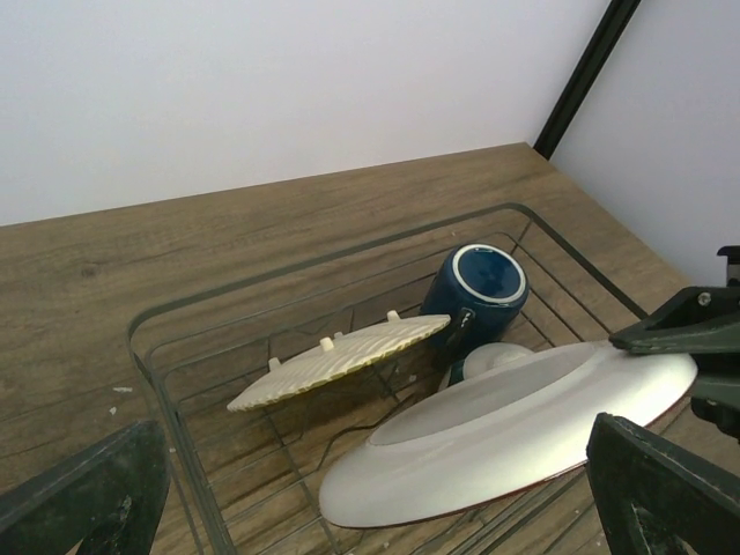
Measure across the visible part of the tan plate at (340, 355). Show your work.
Physical size ≈ 15.4 cm
Edge pixels: (238, 395), (437, 316)
Apparent size = √((437 - 238)² + (395 - 316)²) = 214 px
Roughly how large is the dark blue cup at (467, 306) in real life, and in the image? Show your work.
Physical size ≈ 11.2 cm
Edge pixels: (439, 347), (505, 252)
Apparent size = √((505 - 439)² + (347 - 252)²) = 116 px
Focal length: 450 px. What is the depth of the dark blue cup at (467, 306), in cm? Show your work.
Depth = focal length × physical size / apparent size = 450 × 11.2 / 116 = 43.4 cm
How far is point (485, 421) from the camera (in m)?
0.191
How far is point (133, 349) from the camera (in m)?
0.411
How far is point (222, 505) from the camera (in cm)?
34.0
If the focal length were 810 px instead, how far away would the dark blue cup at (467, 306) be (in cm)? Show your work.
Depth = focal length × physical size / apparent size = 810 × 11.2 / 116 = 78.2 cm
